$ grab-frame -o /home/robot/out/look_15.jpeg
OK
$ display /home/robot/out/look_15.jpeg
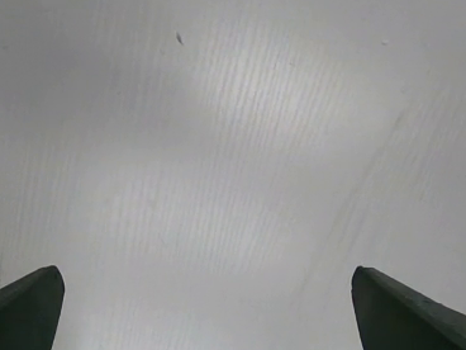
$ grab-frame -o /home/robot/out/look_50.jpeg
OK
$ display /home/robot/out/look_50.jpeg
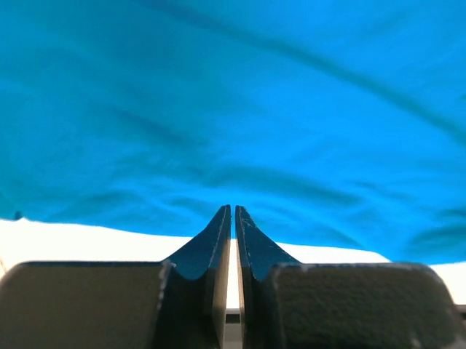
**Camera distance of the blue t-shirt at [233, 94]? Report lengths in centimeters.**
16.3 cm

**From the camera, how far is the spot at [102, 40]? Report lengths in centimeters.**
14.3 cm

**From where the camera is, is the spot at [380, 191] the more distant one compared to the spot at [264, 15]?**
yes

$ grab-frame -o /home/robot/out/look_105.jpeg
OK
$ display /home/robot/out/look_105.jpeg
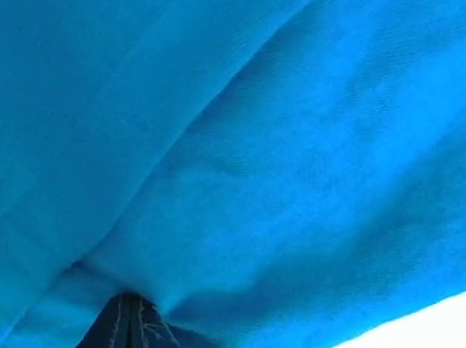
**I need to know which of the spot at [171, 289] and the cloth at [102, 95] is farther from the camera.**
the spot at [171, 289]

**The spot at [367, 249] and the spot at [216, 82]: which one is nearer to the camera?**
the spot at [216, 82]

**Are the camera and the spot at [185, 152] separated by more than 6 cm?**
yes

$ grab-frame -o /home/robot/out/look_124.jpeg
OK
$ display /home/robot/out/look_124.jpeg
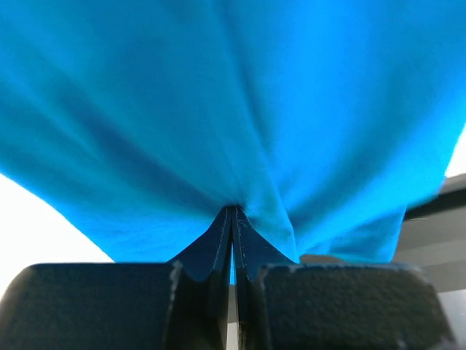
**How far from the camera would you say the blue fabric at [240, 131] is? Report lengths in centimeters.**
11.4 cm

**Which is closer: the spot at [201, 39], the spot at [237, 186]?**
the spot at [201, 39]

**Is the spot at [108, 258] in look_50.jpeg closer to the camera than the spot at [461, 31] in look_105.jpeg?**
no

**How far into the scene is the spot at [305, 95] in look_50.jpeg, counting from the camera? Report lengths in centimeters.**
16.6 cm

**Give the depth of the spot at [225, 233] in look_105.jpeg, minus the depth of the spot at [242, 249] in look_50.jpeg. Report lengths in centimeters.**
2.7 cm

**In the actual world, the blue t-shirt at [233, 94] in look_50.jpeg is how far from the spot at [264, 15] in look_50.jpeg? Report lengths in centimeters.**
4.3 cm

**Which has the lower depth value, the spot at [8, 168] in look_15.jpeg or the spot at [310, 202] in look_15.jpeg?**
the spot at [8, 168] in look_15.jpeg

